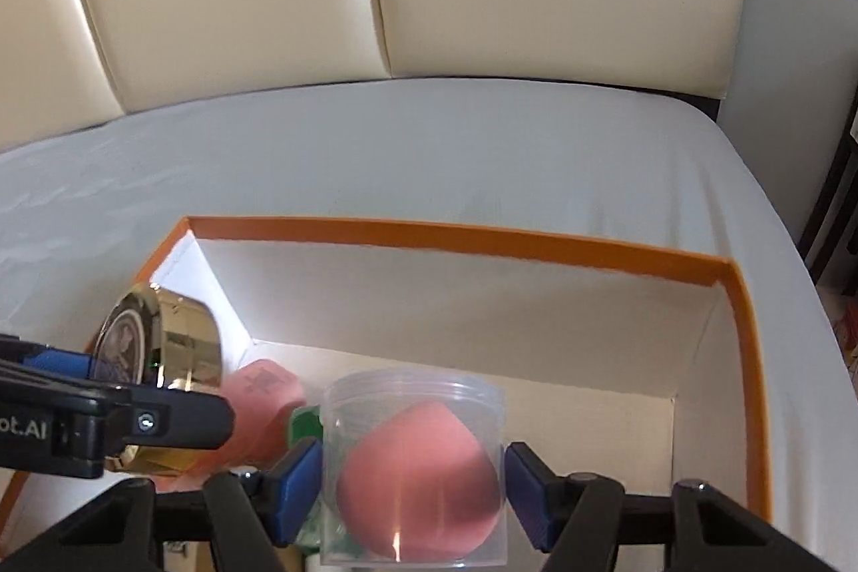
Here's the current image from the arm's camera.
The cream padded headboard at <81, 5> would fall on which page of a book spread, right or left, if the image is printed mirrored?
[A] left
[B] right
B
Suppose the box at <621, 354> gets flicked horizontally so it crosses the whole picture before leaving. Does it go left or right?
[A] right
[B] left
B
